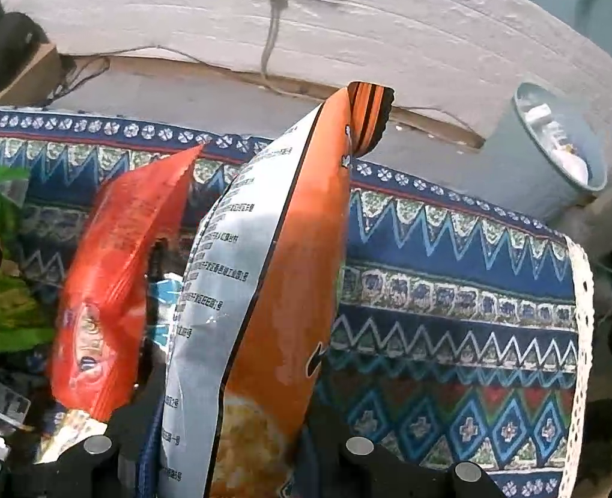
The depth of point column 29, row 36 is 0.620 m.
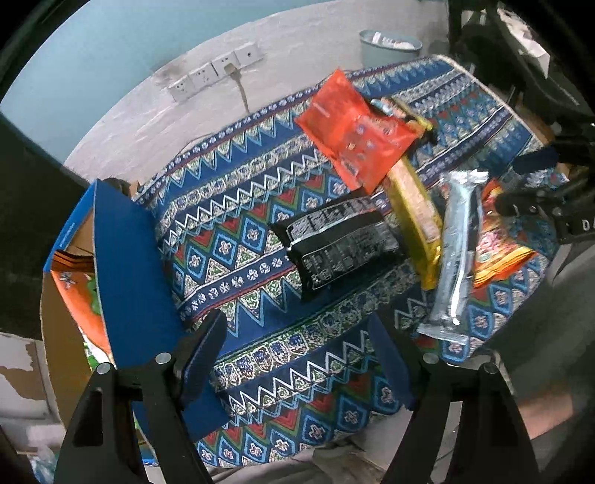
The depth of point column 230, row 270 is 0.228 m.
